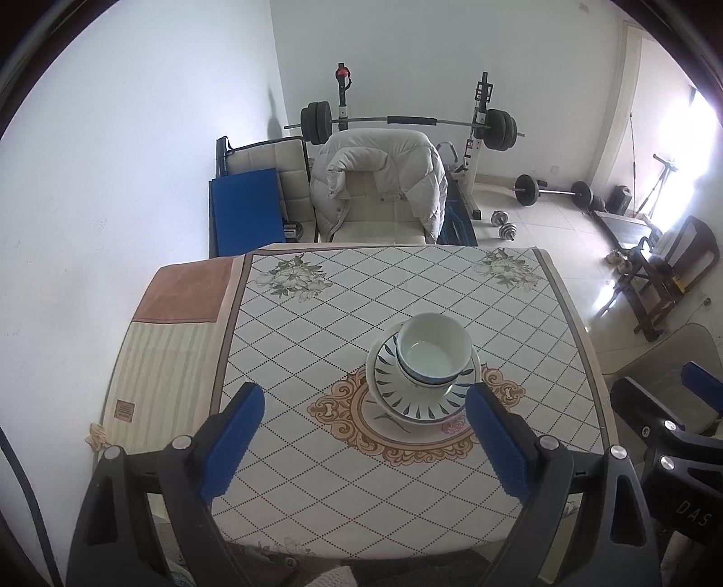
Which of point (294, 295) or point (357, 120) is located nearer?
point (294, 295)

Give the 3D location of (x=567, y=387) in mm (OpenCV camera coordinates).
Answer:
(419, 165, 439)

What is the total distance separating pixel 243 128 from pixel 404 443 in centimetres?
154.2

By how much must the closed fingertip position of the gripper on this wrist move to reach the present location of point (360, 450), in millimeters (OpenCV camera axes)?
(-4, 200, 282)

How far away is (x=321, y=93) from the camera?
160.7 centimetres

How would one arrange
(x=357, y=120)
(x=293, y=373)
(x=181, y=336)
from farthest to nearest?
1. (x=357, y=120)
2. (x=181, y=336)
3. (x=293, y=373)

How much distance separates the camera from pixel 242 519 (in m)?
0.333

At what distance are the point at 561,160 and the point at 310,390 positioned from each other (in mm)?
2860

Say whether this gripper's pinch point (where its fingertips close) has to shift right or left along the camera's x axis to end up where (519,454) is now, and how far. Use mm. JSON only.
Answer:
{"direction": "right", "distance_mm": 50}

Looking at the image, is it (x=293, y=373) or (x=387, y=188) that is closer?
(x=293, y=373)

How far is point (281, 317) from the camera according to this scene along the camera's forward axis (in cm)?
57.3

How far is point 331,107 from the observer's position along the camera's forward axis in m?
1.698

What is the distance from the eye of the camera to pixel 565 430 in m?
0.389

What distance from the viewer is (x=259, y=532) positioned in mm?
321

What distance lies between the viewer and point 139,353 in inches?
20.69

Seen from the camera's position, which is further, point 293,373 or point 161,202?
point 161,202

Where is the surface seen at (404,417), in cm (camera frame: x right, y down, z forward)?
(6.4, 16.9, 40.0)

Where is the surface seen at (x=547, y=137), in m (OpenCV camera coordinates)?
(1.636, -1.506, 1.709)

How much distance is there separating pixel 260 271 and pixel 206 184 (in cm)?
62.0

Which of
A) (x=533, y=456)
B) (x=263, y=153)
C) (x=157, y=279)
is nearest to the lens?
(x=533, y=456)

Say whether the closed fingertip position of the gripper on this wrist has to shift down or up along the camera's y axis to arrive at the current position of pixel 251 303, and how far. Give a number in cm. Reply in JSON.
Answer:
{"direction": "up", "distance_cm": 4.5}

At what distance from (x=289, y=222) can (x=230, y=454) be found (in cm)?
125.0

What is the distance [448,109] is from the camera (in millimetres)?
1652

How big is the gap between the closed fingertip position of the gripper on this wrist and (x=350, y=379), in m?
0.370

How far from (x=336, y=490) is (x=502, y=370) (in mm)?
370

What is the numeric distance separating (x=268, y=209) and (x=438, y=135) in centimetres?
157.7

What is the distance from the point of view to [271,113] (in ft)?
4.786
